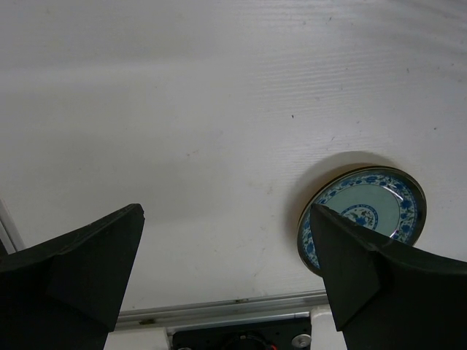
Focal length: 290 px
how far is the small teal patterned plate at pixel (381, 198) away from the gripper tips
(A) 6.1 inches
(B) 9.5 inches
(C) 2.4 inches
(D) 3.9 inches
(B) 9.5 inches
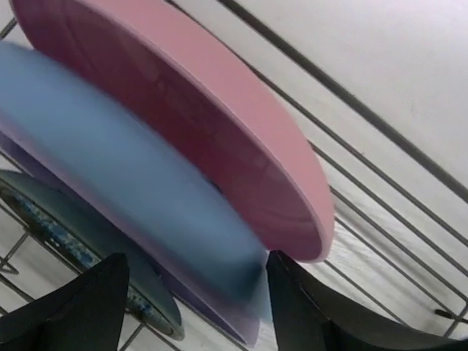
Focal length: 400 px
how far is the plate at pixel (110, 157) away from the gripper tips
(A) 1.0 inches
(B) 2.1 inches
(B) 2.1 inches
